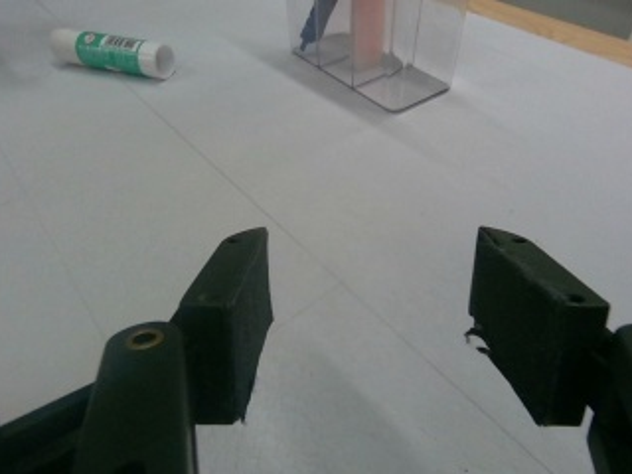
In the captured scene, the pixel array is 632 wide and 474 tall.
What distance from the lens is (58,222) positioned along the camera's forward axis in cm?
22.8

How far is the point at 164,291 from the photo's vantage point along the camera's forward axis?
0.639 feet

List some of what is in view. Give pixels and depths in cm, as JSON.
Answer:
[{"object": "glue stick", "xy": [113, 52], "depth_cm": 31.8}]

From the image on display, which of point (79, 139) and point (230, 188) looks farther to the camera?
point (79, 139)

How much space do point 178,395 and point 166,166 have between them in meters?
0.22

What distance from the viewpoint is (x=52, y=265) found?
20.8 centimetres

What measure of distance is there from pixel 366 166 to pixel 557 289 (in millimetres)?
183

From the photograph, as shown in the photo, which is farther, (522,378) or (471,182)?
(471,182)

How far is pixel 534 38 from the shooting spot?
35.5 centimetres

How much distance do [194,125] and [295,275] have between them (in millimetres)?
144

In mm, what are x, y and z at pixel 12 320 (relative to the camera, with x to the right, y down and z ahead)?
(-130, 36, 188)

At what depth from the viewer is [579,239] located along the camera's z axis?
20.4 centimetres

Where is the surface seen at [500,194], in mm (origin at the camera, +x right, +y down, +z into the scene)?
(100, -23, 227)

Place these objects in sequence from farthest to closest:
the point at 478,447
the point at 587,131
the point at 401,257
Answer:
the point at 587,131 → the point at 401,257 → the point at 478,447

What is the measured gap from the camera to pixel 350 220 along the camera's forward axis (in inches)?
8.63

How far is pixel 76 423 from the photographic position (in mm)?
64

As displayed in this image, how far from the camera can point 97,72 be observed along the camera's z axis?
341 millimetres

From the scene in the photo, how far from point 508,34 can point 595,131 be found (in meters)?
0.15
